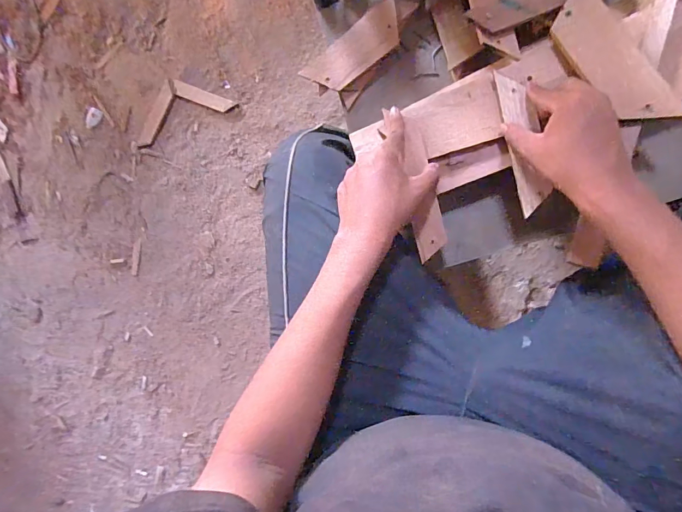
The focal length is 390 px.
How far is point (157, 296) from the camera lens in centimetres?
103.4

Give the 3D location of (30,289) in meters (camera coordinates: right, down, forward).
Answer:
(-0.852, 0.091, 1.079)

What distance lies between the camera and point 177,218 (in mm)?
1036

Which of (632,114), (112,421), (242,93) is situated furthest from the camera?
(112,421)

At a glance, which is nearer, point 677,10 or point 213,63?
point 677,10

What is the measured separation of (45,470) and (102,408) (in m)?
0.313

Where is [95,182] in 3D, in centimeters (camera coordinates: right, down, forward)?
(-65.7, -19.7, 105.3)

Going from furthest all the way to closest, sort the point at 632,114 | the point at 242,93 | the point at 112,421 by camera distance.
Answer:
the point at 112,421, the point at 242,93, the point at 632,114

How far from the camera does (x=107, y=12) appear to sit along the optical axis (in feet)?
3.375

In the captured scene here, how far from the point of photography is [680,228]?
32.9 cm

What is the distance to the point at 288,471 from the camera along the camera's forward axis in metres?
0.343

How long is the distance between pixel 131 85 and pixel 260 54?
1.191 feet

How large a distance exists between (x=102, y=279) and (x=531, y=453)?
110.3 centimetres

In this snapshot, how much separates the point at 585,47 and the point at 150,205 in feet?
3.260

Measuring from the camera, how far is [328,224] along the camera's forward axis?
0.465m

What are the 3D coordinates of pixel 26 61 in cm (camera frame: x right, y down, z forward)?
(-86.0, -53.2, 107.3)

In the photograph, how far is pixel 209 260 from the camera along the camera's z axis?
1.024 metres

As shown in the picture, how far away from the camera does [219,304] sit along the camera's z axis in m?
1.020

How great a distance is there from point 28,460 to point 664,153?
5.520ft

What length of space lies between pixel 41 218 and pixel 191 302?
49.1cm

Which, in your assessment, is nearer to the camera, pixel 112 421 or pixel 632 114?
pixel 632 114

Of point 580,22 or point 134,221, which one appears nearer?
point 580,22

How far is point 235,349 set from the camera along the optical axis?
3.308 feet
